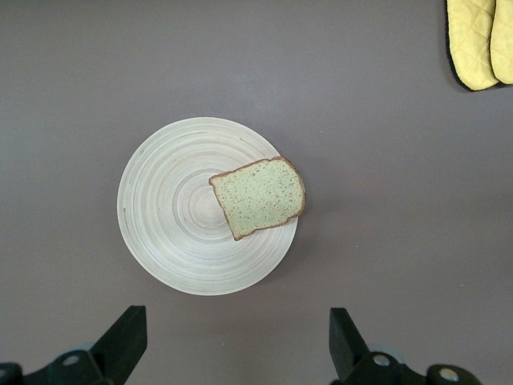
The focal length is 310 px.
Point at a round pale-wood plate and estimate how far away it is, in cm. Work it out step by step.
Position in the image: (175, 230)
Opposite edges: (180, 120), (227, 293)
Size in the image = sqrt((227 - 180)^2 + (293 - 120)^2) = 179 px
Physical size ≈ 29.8 cm
Depth = focal length * physical size / size in the image = 310 * 29.8 / 179 = 51.6 cm
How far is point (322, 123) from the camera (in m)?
0.522
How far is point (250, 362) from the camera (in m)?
0.598
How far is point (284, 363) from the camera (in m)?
0.597
